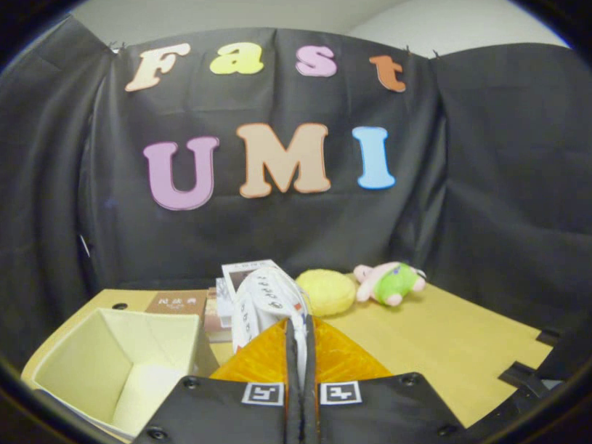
proximity winner point (211, 118) vs point (117, 331)	point (117, 331)
camera range to point (352, 51)	798 mm
Euclidean point (335, 83)–point (117, 331)	1115 mm
camera depth of point (496, 298)	685 mm
point (160, 84) z distance from camera	654 mm
line length point (251, 123) to point (352, 51)	651 mm
measured depth of point (251, 123)	776 mm
